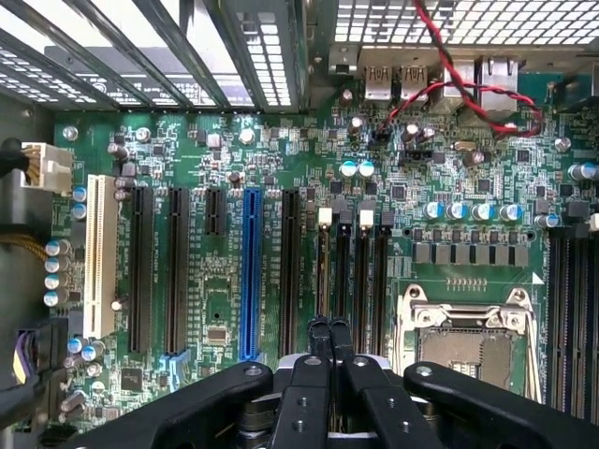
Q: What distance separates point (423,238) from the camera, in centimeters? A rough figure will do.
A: 20 cm
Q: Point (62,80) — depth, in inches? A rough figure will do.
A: 7 in
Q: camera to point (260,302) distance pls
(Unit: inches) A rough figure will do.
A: 8 in
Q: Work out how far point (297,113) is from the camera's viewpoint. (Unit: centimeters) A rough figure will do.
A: 20 cm
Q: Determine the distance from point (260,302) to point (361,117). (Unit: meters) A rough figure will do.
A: 0.12 m
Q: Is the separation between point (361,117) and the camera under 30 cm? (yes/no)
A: yes
